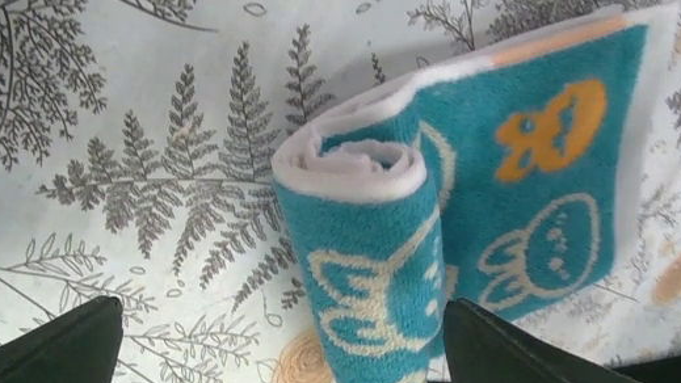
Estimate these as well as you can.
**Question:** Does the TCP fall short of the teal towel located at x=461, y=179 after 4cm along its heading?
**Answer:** Yes.

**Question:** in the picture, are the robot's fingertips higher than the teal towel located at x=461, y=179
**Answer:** No.

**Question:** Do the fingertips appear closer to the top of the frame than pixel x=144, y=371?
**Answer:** Yes.

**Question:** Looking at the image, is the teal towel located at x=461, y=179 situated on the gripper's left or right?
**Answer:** Right.

